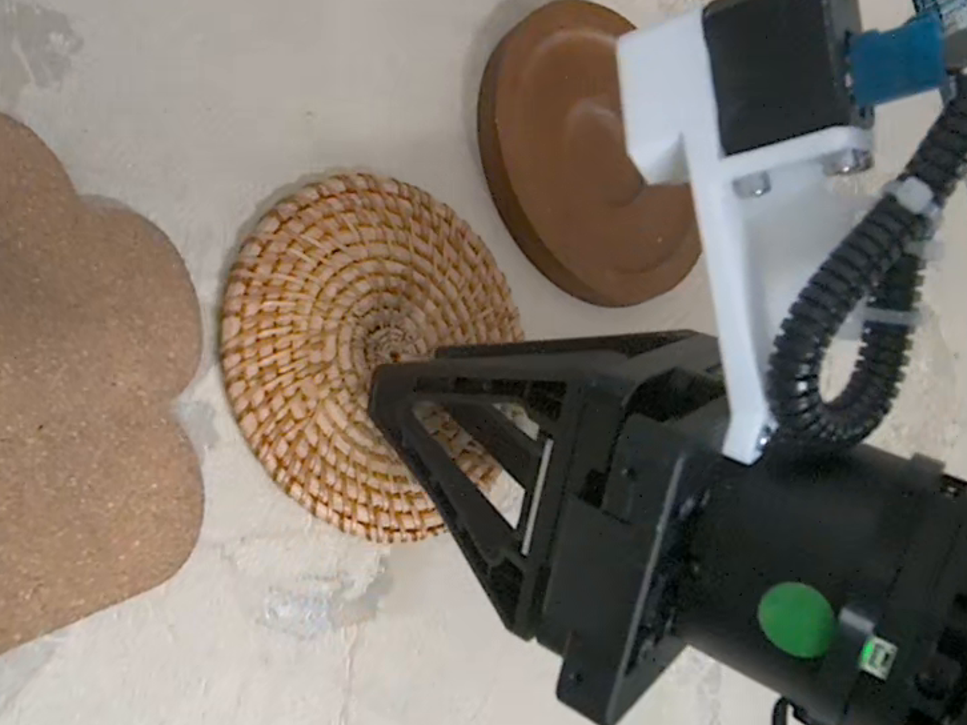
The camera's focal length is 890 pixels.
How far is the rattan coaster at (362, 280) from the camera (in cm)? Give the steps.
Actual size ≈ 10.3 cm
Edges: (295, 500), (422, 191)
Apparent size = √((422 - 295)² + (500 - 191)²) = 334 px
Distance = focal length · actual size / apparent size = 890 · 10.3 / 334 = 27.4 cm
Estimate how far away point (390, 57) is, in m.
0.301
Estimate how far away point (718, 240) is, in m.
0.186
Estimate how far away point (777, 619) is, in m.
0.185
